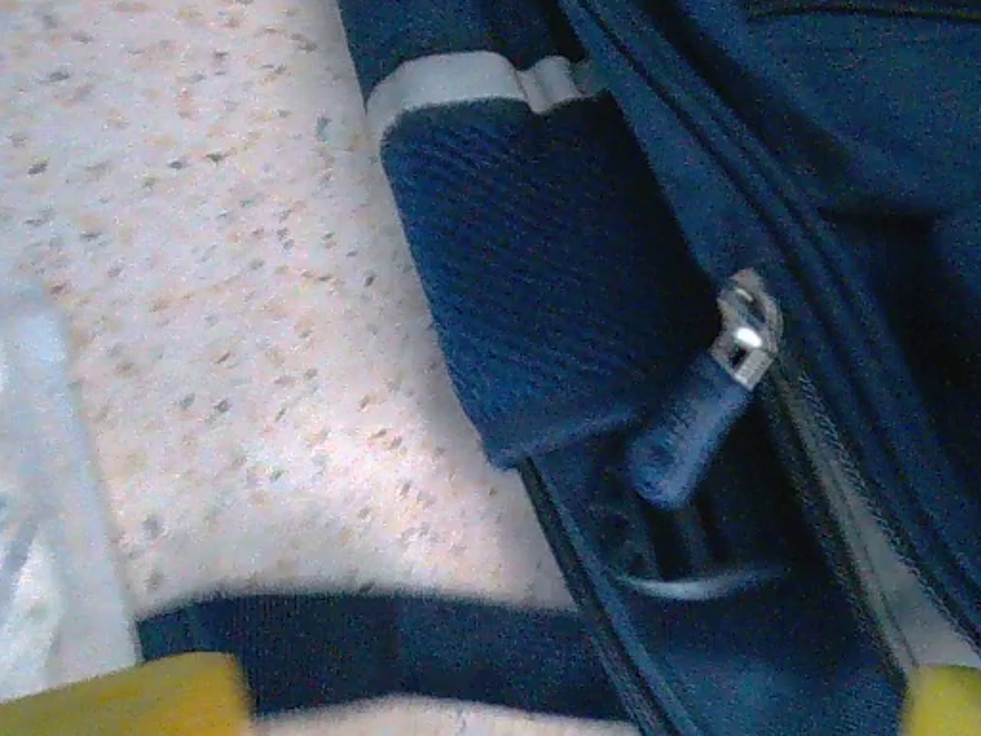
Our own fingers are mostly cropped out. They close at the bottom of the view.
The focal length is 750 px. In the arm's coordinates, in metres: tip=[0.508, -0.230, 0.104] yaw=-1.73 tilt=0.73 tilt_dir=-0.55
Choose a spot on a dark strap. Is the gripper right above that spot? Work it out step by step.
Dark strap: at (371, 650)
Where the gripper would land: (457, 643)
Offset right in the picture ≈ -0.019 m
Offset up in the picture ≈ -0.002 m
Picture right, in the arm's axes = (cos(yaw), sin(yaw)) = (cos(-1.73), sin(-1.73)) = (-0.159, -0.987)
Picture up, in the arm's axes = (-sin(yaw), cos(yaw)) = (0.987, -0.159)
Move = offset right × picture right + offset up × picture up = -0.019 × (-0.159, -0.987) + (-0.002) × (0.987, -0.159) = (0.001, 0.019) m
Target = tip + move = (0.508, -0.230) + (0.001, 0.019) = (0.509, -0.211) m
Length of the move = √(0.001² + 0.019²) = 0.019 m
Lined up (within 0.02 m)? 0.019 < 0.02, so yes
